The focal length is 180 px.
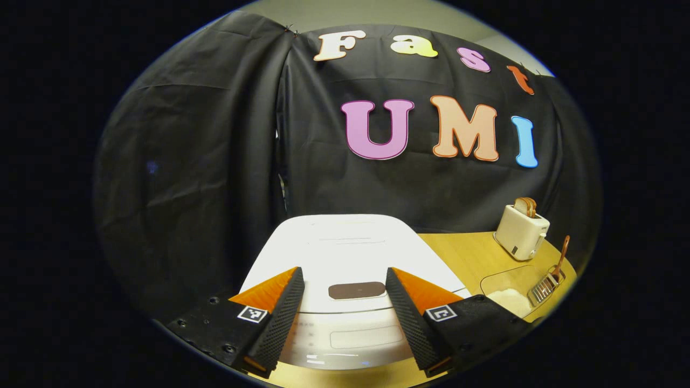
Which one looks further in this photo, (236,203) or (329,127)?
(329,127)

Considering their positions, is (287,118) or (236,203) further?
(287,118)

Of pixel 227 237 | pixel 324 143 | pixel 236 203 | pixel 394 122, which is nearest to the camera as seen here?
pixel 227 237

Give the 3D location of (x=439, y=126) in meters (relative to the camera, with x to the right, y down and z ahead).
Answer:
(0.371, -0.324, 0.551)

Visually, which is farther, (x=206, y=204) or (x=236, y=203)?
(x=236, y=203)

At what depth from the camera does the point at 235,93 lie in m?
0.402

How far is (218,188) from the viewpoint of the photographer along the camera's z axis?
0.427 metres

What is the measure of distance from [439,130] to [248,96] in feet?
2.511

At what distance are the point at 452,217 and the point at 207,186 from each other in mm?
913

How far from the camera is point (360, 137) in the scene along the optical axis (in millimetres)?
659

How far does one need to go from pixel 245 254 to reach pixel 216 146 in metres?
0.457

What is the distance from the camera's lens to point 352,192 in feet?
2.339

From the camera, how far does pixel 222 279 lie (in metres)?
0.415

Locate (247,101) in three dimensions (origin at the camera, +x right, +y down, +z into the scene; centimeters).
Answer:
(-37.5, -42.3, 48.2)

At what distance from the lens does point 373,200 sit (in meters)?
0.706

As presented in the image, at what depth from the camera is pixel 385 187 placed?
684mm

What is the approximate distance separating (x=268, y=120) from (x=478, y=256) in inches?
38.28

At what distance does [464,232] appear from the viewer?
0.630 meters

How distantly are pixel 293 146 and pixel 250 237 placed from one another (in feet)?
1.510

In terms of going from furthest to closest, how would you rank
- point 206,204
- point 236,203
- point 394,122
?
point 394,122
point 236,203
point 206,204

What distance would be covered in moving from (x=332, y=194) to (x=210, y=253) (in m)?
0.544

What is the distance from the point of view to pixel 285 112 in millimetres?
643

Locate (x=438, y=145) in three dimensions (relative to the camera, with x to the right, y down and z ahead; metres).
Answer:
(0.366, -0.238, 0.573)
